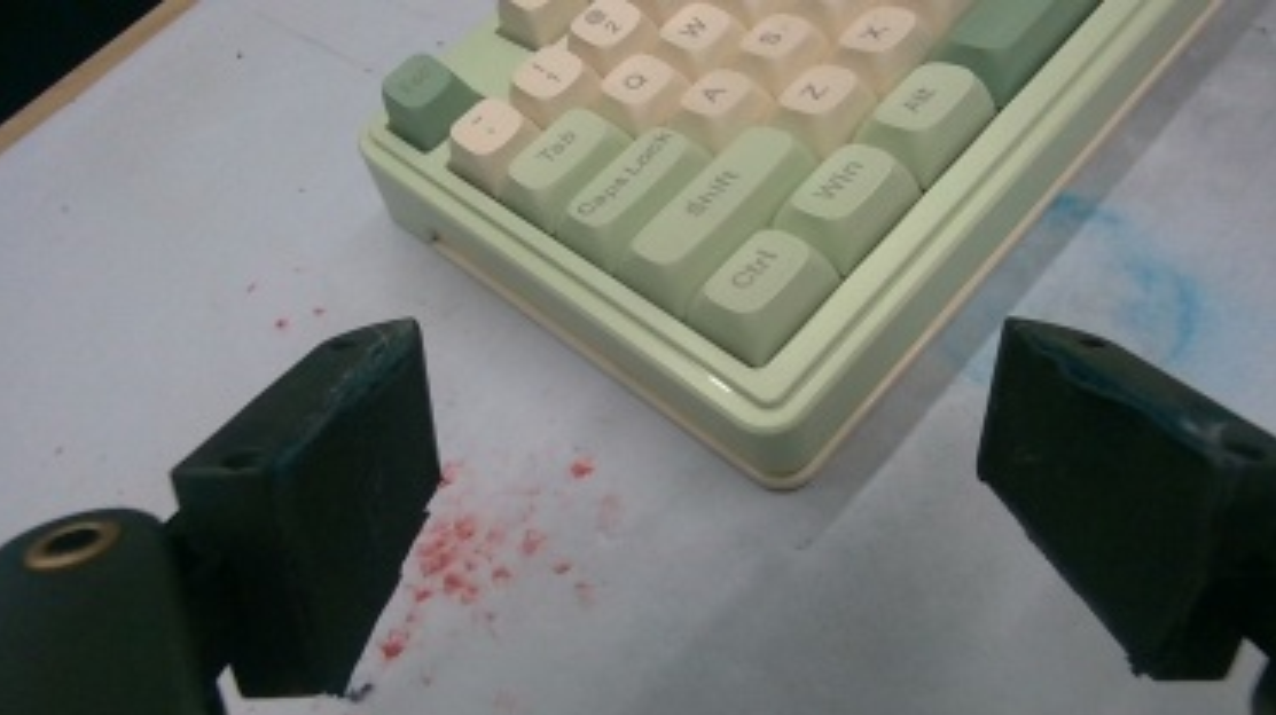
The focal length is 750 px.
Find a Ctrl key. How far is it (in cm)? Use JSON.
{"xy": [775, 283], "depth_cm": 12.5}
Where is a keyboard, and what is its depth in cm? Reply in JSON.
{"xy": [737, 180], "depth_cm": 13.9}
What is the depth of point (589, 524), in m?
0.146
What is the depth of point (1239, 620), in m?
0.070
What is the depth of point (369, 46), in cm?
27.3
